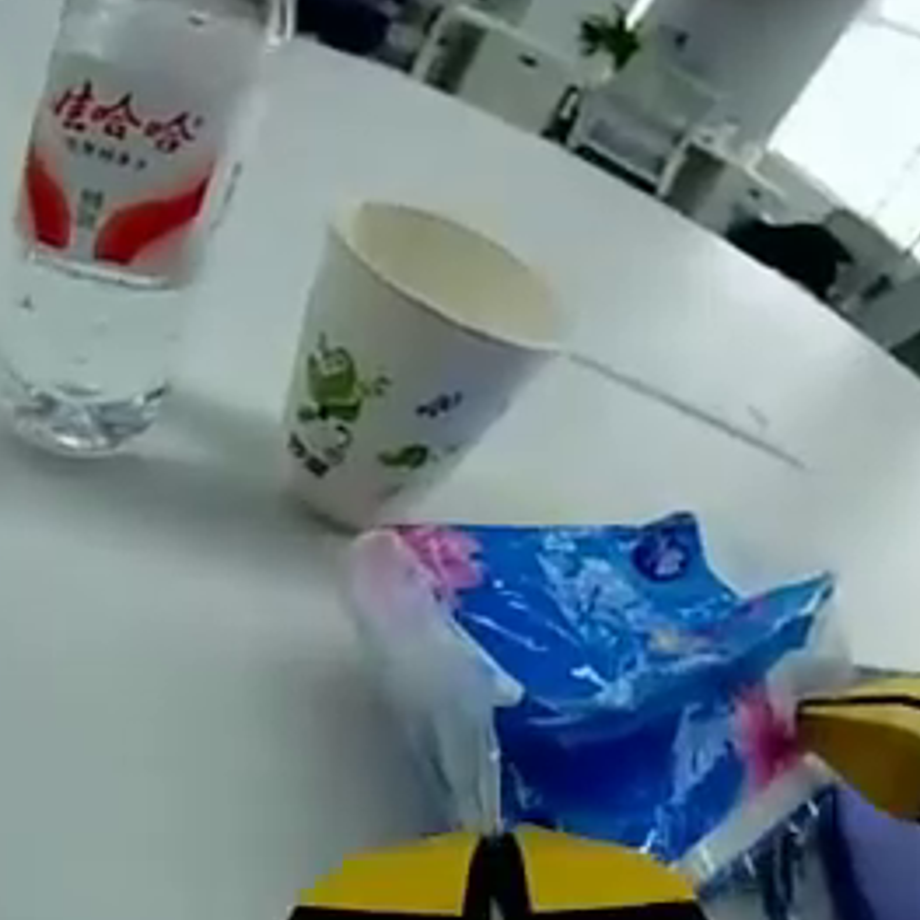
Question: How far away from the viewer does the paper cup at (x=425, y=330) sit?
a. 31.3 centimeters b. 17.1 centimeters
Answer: b.

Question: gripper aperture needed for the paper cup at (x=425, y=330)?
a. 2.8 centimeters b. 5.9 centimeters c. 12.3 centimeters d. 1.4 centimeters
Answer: b.

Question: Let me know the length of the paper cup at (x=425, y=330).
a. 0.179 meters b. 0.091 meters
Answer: b.

